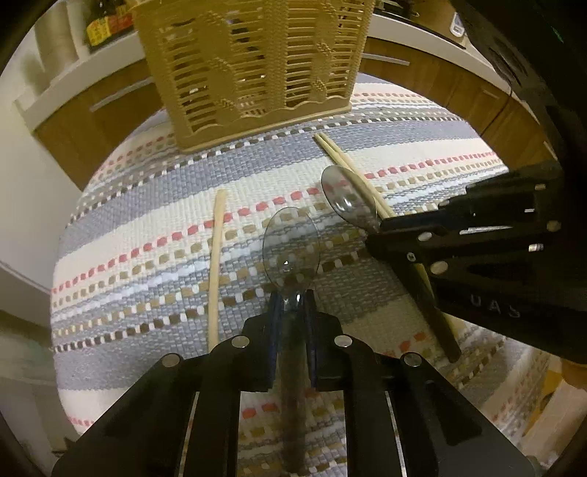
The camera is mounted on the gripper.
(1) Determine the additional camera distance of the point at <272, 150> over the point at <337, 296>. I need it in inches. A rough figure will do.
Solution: Roughly 2 inches.
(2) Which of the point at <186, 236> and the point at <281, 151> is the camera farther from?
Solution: The point at <281, 151>.
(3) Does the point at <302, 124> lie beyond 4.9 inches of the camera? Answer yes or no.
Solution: Yes.
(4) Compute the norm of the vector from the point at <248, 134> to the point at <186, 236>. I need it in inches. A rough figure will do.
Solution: Roughly 4 inches.
